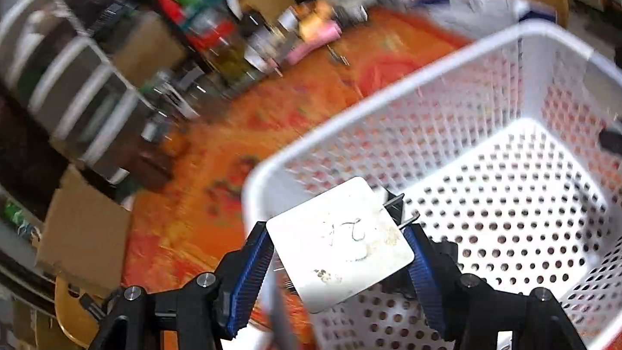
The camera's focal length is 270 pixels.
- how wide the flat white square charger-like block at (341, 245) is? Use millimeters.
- Best guess: 53 millimeters.
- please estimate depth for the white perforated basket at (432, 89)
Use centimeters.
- Estimated at 22.5 centimeters.
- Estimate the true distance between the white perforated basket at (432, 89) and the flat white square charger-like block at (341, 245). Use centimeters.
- Roughly 17.2 centimeters in a straight line.
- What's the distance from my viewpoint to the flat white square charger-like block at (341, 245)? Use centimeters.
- The flat white square charger-like block at (341, 245) sits about 11.4 centimeters away.
